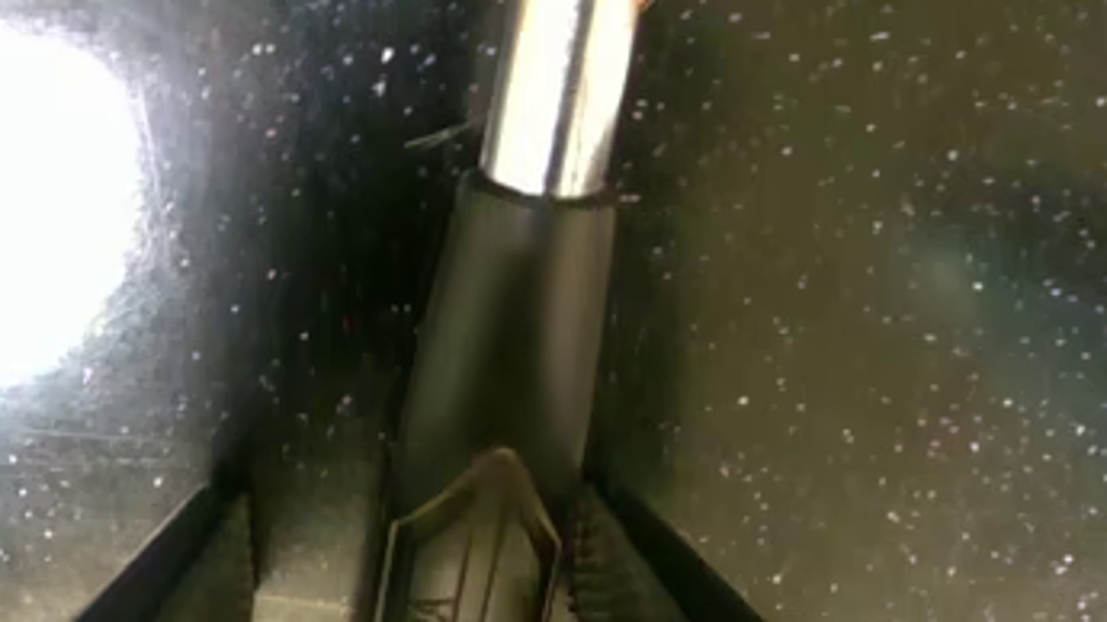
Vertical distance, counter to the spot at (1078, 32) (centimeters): 0
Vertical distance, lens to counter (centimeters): 9
